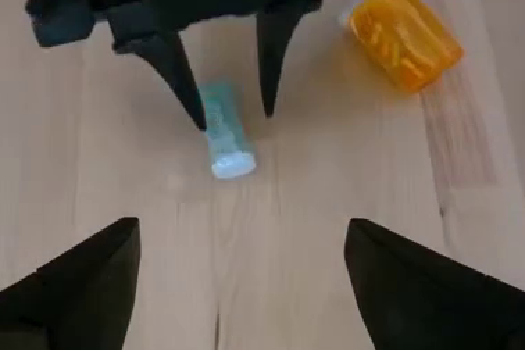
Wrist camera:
Which direction word would guide someone correctly about where the orange bottle located at x=402, y=34 is relative to the small teal cylindrical bottle located at x=232, y=157, left or right?
Answer:
Right
To set a block down between the orange bottle located at x=402, y=34 and the small teal cylindrical bottle located at x=232, y=157 in the image, which side of the small teal cylindrical bottle located at x=232, y=157 should it go on, right or left?
Answer:
Right
In a y-up frame laid over the photo, is the y component of the offset vector from the small teal cylindrical bottle located at x=232, y=157 toward the orange bottle located at x=402, y=34 negative or positive?
Answer:
Positive
